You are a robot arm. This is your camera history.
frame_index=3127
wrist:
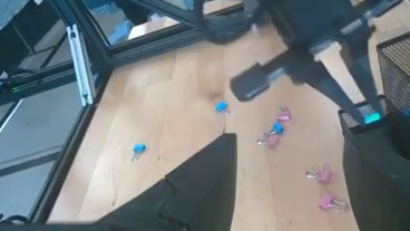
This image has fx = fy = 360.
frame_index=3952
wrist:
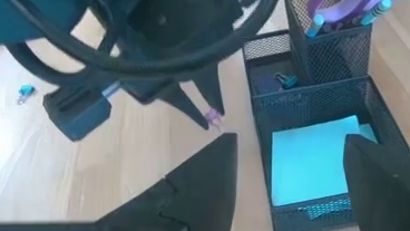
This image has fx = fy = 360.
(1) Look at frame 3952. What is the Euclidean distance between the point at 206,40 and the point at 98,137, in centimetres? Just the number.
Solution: 22.0
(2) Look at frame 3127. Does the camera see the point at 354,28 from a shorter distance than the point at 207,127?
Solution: Yes
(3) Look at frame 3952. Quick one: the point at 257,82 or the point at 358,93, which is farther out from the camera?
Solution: point at 257,82
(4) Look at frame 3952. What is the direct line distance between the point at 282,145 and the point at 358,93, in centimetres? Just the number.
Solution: 7.8
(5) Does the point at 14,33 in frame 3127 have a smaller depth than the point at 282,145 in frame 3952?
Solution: No
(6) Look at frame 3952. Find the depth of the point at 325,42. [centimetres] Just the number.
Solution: 26.6
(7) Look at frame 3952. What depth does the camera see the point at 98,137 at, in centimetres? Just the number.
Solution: 38.9
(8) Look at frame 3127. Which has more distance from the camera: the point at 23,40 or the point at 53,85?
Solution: point at 23,40
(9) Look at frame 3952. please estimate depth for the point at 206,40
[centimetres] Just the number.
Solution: 20.9
